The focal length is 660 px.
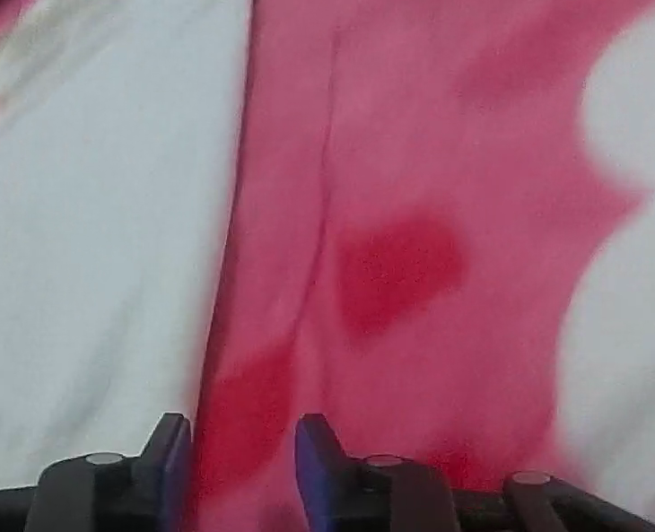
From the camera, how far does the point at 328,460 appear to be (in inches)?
4.17

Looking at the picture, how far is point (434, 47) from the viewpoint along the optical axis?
276mm

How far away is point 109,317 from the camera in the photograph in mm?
258

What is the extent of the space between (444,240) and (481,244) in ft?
0.044

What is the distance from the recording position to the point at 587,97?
21.7 cm

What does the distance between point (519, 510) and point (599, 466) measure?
7.7 cm

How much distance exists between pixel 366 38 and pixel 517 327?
17.9 cm

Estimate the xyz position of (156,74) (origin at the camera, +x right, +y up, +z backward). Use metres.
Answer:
(-0.096, 0.110, -0.364)

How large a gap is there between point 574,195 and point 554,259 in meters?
0.024

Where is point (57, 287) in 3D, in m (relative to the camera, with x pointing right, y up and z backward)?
(-0.123, -0.010, -0.290)

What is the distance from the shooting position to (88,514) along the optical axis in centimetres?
7.7

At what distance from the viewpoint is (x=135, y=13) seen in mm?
434

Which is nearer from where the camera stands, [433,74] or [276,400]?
[276,400]

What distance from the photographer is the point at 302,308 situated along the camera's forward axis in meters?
0.226

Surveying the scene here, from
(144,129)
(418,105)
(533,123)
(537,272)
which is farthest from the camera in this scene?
(144,129)

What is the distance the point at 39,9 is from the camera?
1.818 ft

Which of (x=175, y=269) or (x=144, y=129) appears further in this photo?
(x=144, y=129)

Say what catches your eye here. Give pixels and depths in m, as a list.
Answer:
- pink bedspread (450, 76): 0.259 m
